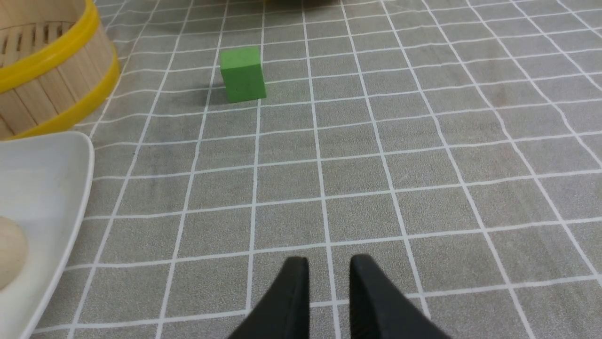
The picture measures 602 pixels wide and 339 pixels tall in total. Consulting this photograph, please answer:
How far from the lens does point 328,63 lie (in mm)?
425

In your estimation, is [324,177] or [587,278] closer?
[587,278]

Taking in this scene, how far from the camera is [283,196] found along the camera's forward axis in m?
0.297

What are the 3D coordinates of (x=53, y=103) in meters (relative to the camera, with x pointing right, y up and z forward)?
(-0.217, 0.062, 0.362)

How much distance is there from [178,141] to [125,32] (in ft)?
0.804

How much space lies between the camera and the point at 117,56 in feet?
1.546

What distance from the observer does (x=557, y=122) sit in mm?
332

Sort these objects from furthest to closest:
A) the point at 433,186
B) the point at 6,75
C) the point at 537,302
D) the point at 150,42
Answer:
the point at 150,42
the point at 6,75
the point at 433,186
the point at 537,302

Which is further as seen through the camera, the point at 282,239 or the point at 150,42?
the point at 150,42

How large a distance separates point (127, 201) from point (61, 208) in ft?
0.142

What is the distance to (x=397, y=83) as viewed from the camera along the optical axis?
15.27 inches

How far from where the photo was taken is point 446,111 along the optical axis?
1.156 feet

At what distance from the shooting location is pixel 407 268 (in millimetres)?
247

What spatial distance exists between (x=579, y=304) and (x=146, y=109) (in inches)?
14.07

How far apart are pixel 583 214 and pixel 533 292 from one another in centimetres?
7.2

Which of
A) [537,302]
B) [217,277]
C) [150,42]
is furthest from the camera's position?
[150,42]

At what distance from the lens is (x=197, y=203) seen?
299mm

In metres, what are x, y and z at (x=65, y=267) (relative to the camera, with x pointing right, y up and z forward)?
(-0.153, -0.056, 0.267)

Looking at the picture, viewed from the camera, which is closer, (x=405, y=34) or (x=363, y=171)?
(x=363, y=171)

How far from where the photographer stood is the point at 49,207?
30.1 centimetres

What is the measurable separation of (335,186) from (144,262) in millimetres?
134

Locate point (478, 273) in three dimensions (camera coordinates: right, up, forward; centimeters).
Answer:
(9.5, -5.4, 24.1)

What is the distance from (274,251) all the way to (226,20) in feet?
1.168
